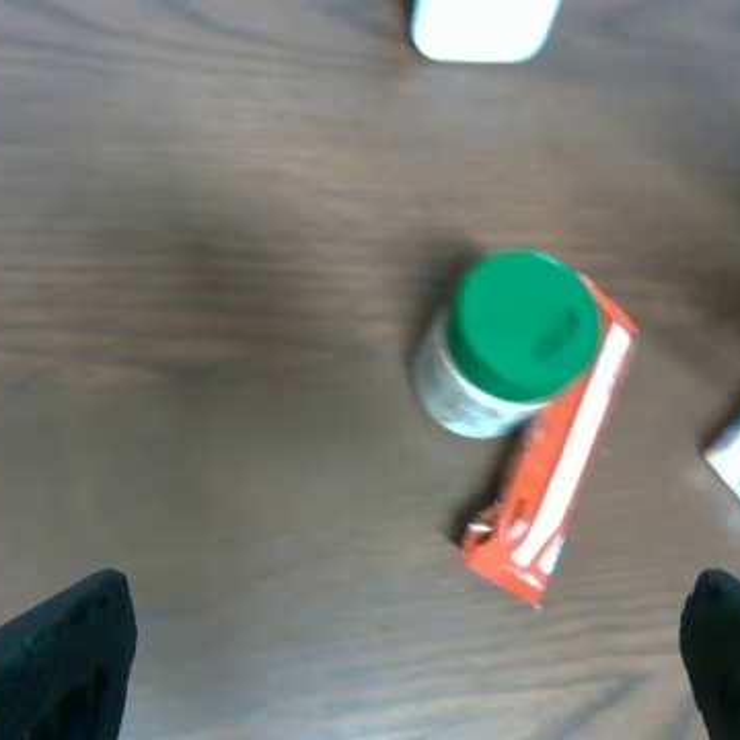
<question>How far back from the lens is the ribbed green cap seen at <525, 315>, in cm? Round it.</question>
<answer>29 cm.</answer>
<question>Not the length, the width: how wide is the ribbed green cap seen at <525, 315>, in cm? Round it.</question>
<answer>6 cm.</answer>
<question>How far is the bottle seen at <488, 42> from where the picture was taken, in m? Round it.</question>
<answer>0.43 m.</answer>
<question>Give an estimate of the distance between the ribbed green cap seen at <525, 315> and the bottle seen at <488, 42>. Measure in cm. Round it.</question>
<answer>24 cm.</answer>
